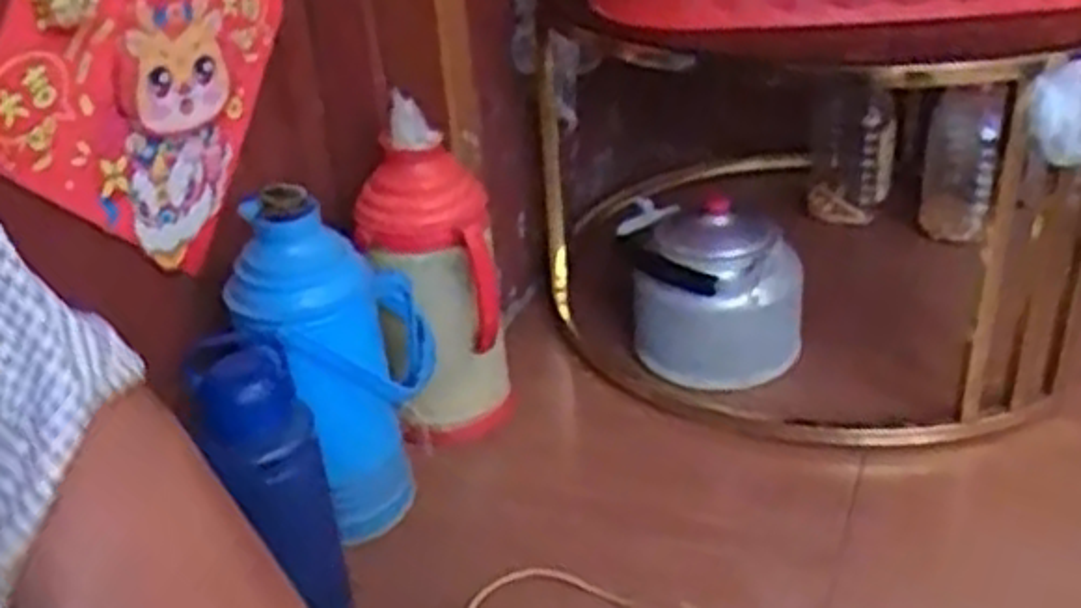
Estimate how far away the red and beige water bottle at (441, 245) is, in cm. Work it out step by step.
Edge pixels: (395, 87), (443, 442)
True span ≈ 39.5 cm
Span in pixels = √((443 - 395)² + (442 - 87)²) = 358 px
Focal length ≈ 1130 px
Depth = focal length × true span / span in pixels = 1130 × 39.5 / 358 = 124.7 cm
